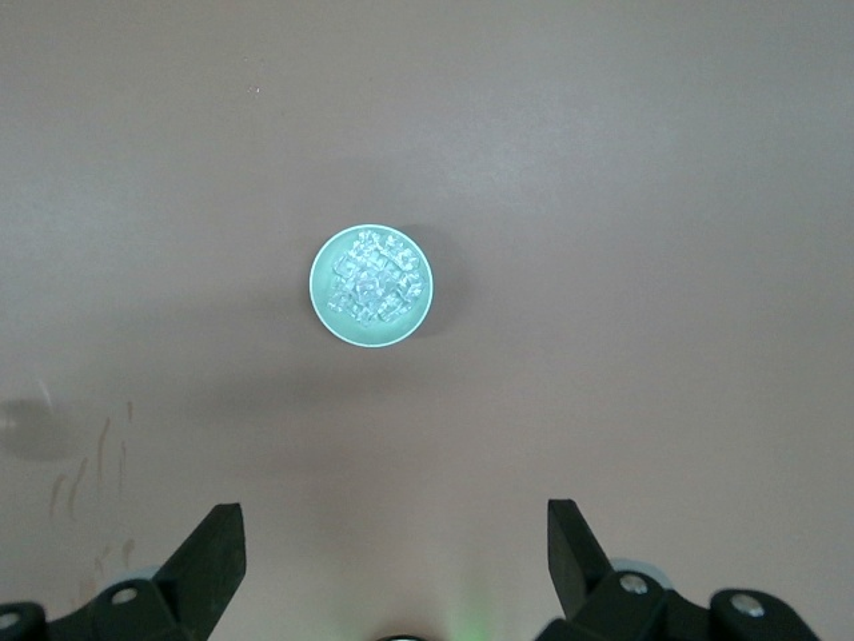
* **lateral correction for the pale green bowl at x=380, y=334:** Left.
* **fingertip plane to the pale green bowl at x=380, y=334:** 17 in.
